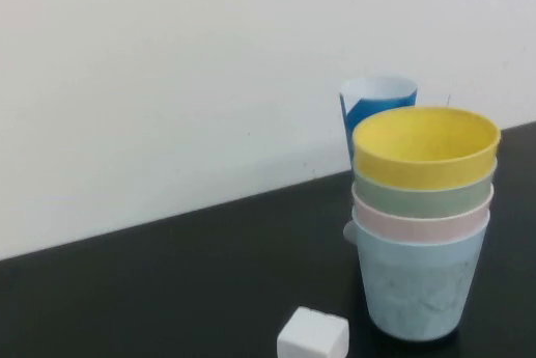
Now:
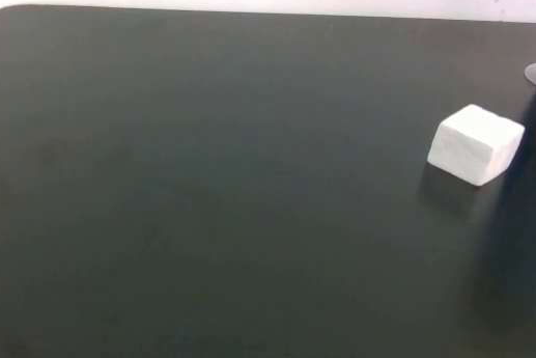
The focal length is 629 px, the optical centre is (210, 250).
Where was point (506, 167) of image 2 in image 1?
[345, 356]
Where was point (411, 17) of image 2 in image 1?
[238, 197]
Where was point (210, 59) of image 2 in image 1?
[68, 305]
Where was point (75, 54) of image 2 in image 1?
out of view
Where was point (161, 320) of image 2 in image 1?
out of view
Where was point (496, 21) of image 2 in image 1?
[311, 180]
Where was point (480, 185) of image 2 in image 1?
out of view
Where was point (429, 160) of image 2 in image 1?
out of view
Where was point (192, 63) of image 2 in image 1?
[51, 316]
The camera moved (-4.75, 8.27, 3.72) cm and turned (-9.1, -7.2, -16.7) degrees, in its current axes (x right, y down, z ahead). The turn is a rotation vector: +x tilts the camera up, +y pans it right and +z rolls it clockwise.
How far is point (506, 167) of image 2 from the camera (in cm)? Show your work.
In image 1: (345, 356)
Lens distortion: small
With the camera's turn undone = (345, 356) rotated by (9.1, 7.2, 16.7) degrees = (403, 304)
Shift in y = 304 - 167 = 137 px
Pixels from centre = 304 - 250 = 54 px
Depth = (focal length × move down - pixels from centre × move ahead) / shift = (629 × 8.27 - 54 × 3.72) / 137 = (5201.83 - 200.88) / 137 = 5000.95 / 137 = 36.5 cm
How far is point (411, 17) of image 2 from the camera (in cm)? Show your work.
In image 1: (238, 197)
Lens distortion: small
With the camera's turn undone = (238, 197) rotated by (9.1, 7.2, 16.7) degrees = (348, 116)
Shift in y = 116 - 17 = 99 px
Pixels from centre = 116 - 250 = -134 px
Depth = (focal length × move down - pixels from centre × move ahead) / shift = (629 × 8.27 - (-134) × 3.72) / 99 = (5201.83 - (-498.48)) / 99 = 5700.31 / 99 = 57.6 cm
